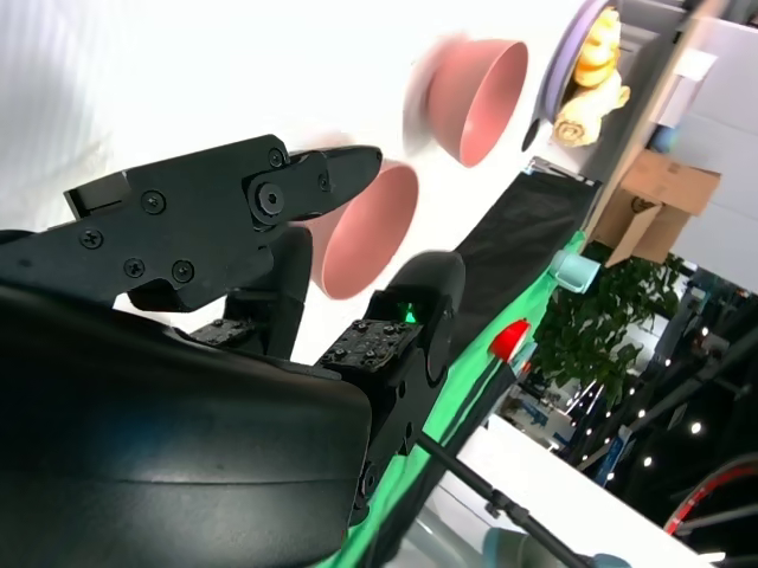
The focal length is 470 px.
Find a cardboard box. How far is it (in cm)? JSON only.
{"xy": [661, 192], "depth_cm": 186.7}
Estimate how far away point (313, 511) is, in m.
0.079
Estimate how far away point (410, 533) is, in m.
1.617
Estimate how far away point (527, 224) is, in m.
1.049
